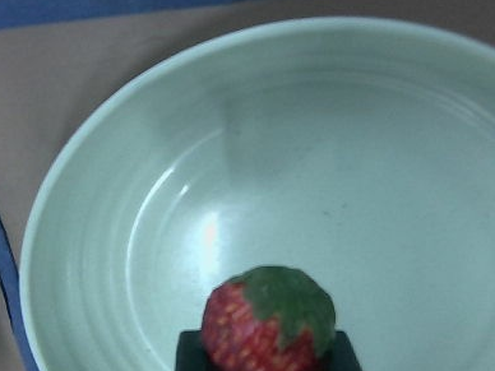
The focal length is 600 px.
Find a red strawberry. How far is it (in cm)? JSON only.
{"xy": [267, 329], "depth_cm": 13.4}
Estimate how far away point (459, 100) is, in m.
0.167
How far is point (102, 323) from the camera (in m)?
0.212
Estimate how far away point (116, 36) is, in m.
0.178
